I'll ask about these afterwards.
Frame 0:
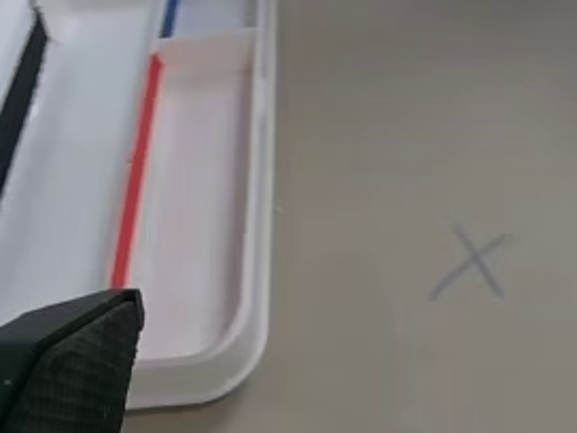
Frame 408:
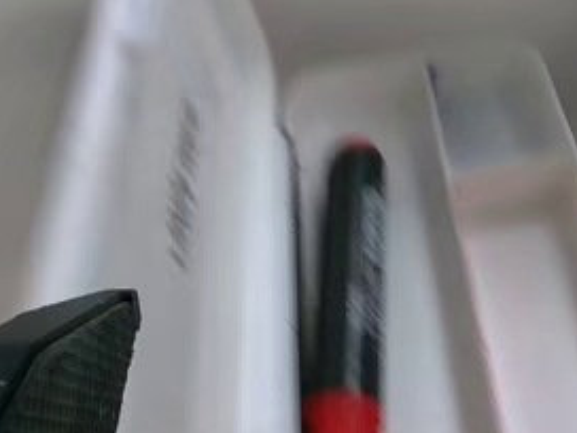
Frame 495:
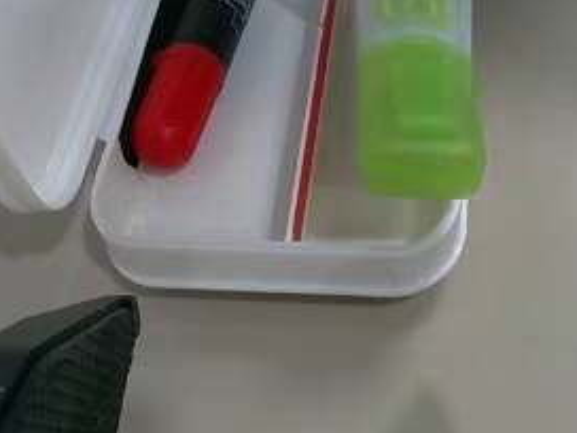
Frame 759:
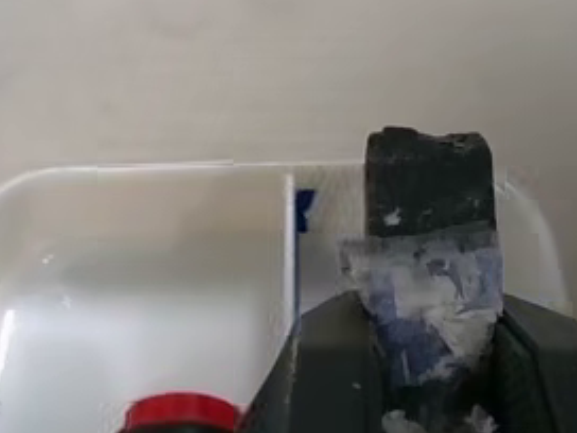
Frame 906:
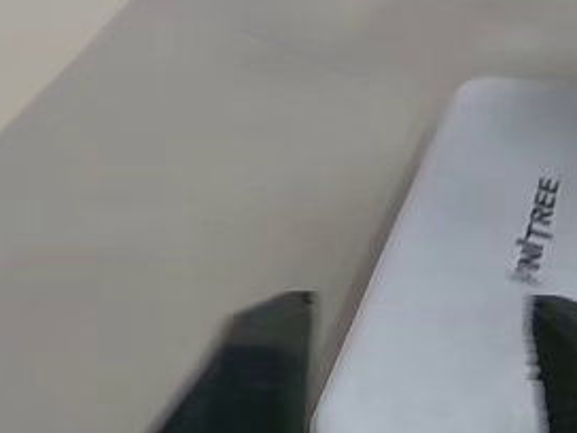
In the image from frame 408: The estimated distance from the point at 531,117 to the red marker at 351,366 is ninety-four millimetres.
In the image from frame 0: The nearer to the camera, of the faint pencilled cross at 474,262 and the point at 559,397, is the point at 559,397.
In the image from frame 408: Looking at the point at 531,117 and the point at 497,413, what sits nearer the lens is the point at 497,413.
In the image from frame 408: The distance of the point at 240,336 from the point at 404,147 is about eighty-one millimetres.
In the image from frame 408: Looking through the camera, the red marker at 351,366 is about one hundred seventy-one millimetres away.
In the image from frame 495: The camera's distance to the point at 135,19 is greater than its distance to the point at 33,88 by forty-one millimetres.
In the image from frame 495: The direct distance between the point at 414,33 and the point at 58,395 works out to one hundred eight millimetres.
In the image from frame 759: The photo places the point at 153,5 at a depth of one hundred eighty-five millimetres.
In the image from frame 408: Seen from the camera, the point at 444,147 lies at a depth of two hundred twenty millimetres.
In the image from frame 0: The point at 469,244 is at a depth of two hundred thirty-eight millimetres.
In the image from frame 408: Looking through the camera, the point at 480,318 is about one hundred seventy-nine millimetres away.
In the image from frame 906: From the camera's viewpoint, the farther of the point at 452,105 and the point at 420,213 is the point at 452,105.
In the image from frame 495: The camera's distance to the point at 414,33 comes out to one hundred sixty-one millimetres.
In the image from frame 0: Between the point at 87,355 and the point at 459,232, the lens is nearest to the point at 87,355.
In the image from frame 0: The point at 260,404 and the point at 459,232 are seventy-seven millimetres apart.
